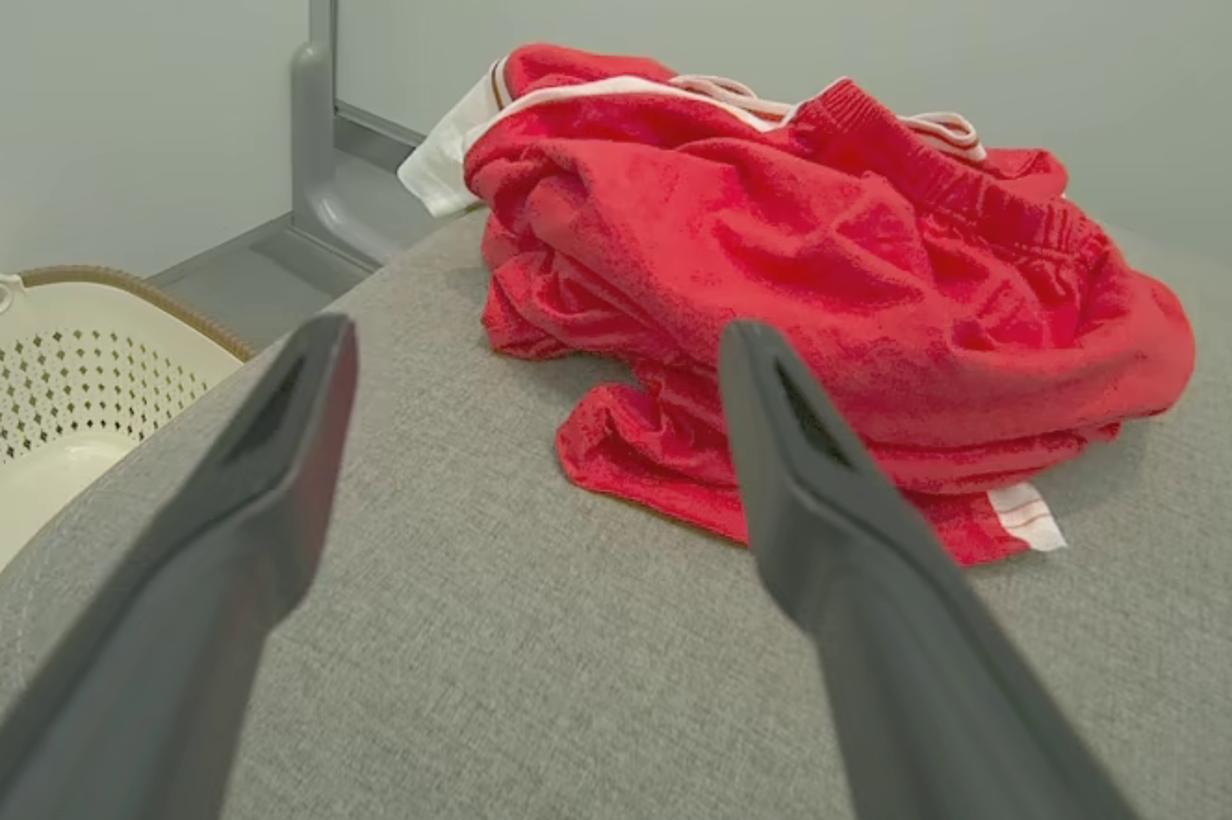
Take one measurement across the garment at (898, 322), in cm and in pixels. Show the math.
Actual size ~ 21.1 cm
Opposite edges: (493, 274), (1191, 357)
Apparent size = sqrt((1191 - 493)**2 + (357 - 274)**2) = 703 px
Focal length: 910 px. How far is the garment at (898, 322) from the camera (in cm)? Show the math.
Distance from the camera = focal length * actual size / apparent size = 910 * 21.1 / 703 = 27.3 cm
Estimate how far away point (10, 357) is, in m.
0.676
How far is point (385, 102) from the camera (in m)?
1.091
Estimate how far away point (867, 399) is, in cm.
23.3
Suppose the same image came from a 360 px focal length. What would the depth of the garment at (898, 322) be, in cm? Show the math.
Distance from the camera = focal length * actual size / apparent size = 360 * 21.1 / 703 = 10.8 cm
